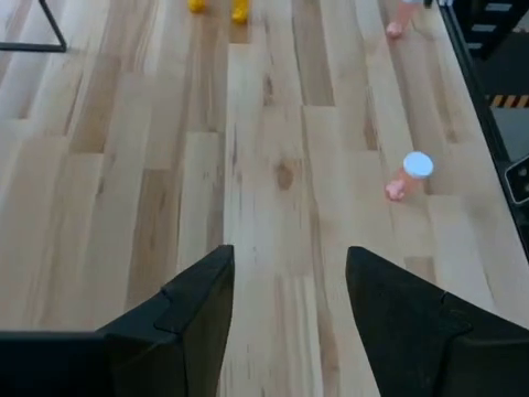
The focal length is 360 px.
Question: how far the pink bottle at (414, 171) from gripper fingers
Reply in plain English.
Answer: The Euclidean distance from the gripper fingertips to the pink bottle at (414, 171) is 26.6 centimetres.

